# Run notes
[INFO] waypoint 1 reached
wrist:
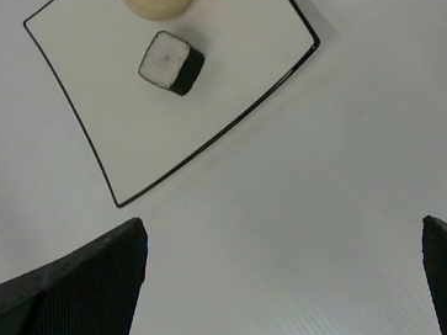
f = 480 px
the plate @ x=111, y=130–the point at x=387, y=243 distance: 0.26 metres
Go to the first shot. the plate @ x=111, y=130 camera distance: 0.45 metres
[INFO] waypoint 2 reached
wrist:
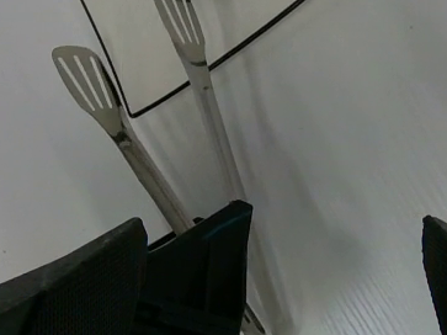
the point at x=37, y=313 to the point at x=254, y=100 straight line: 0.27 metres
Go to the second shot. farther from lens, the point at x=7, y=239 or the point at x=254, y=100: the point at x=7, y=239
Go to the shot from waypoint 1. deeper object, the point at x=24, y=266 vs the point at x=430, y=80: the point at x=24, y=266
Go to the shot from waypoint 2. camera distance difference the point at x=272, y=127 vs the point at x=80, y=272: 0.23 metres
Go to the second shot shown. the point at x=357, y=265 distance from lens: 0.32 metres
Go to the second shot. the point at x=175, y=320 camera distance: 0.25 metres
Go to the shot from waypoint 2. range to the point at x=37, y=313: 0.09 metres
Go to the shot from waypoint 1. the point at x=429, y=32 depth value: 0.33 metres
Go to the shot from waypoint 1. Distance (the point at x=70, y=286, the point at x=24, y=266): 0.42 metres
